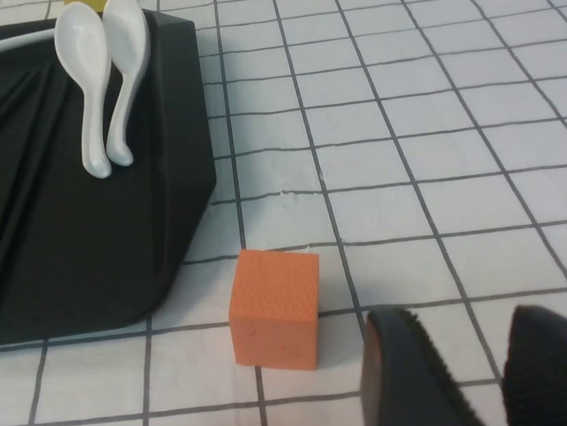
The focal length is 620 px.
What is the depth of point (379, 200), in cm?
30.3
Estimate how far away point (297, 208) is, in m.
0.305
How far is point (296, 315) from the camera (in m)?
0.221
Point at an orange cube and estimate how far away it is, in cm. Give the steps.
Position in the image: (275, 307)
Endpoints: (272, 368), (275, 250)
Size in the image = sqrt((275 - 272)^2 + (368 - 250)^2) = 118 px
Actual size: about 4.6 cm
Depth = focal length * actual size / size in the image = 620 * 4.6 / 118 = 24.2 cm
